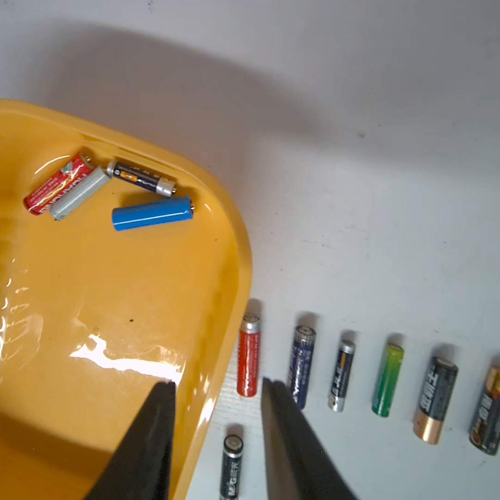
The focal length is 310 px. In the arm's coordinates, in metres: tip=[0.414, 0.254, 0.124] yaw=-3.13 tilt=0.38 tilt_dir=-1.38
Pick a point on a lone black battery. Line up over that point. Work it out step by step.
Lone black battery: pixel (231, 466)
Going straight down, the gripper lands at: (222, 332)
Gap right in the picture ≈ 0.005 m
Gap up in the picture ≈ -0.108 m
Picture right, in the arm's axes = (cos(yaw), sin(yaw)) = (cos(-3.13), sin(-3.13)) = (-1.000, -0.012)
Picture up, in the arm's axes = (-sin(yaw), cos(yaw)) = (0.012, -1.000)
Move = gap right × picture right + gap up × picture up = 0.005 × (-1.000, -0.012) + (-0.108) × (0.012, -1.000) = (-0.006, 0.108) m
New position = tip + move = (0.414, 0.254) + (-0.006, 0.108) = (0.408, 0.362) m
Length of the move = √((-0.006)² + 0.108²) = 0.108 m
Lined up to begin with (within 0.02 m)? 0.108 ≥ 0.02, so no
